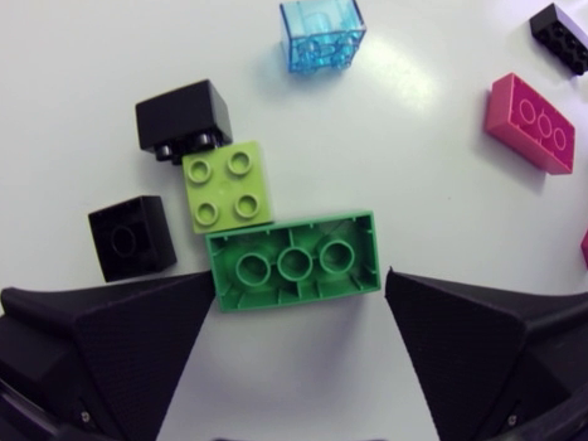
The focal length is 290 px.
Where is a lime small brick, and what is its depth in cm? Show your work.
Location: (228, 185)
Edge pixels: (219, 147), (233, 228)
Apparent size = √((233 − 219)² + (228 − 147)²) = 82 px
Real size ≈ 3.1 cm
Depth = focal length × real size / apparent size = 290 × 3.1 / 82 = 11.0 cm
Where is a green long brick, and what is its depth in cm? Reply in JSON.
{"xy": [295, 261], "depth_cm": 10.8}
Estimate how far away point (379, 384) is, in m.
0.129
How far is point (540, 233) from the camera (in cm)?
13.0
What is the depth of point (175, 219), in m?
0.125
